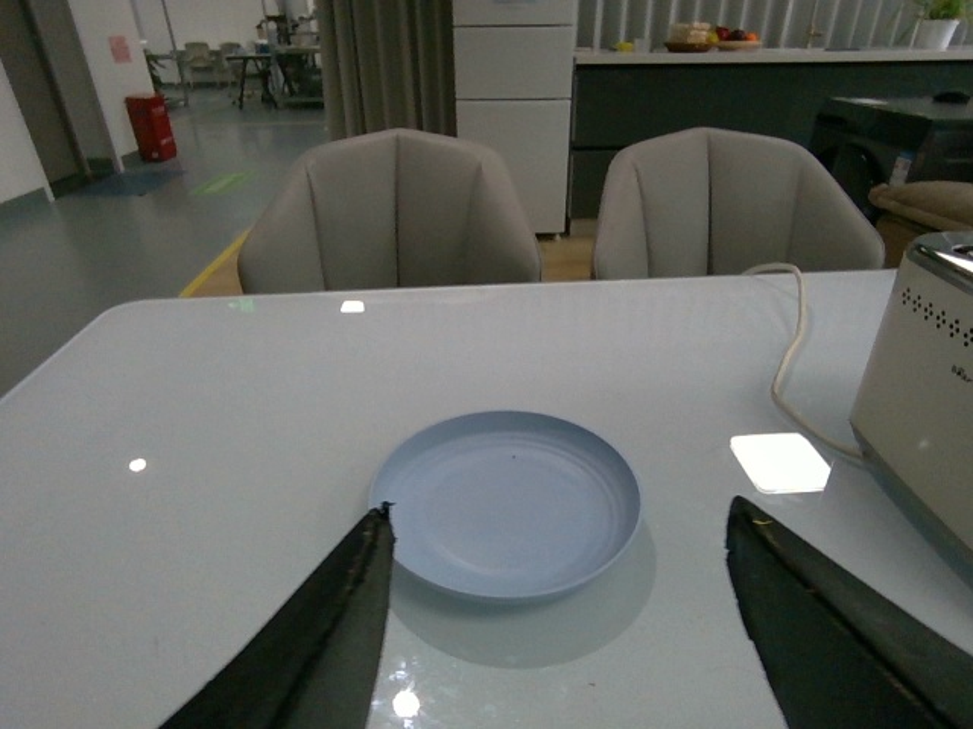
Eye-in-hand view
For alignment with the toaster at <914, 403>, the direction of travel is right.
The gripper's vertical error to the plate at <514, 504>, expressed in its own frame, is 24.7 cm down.
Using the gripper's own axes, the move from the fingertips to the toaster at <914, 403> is 29.8 cm right, 16.4 cm down and 28.5 cm forward.
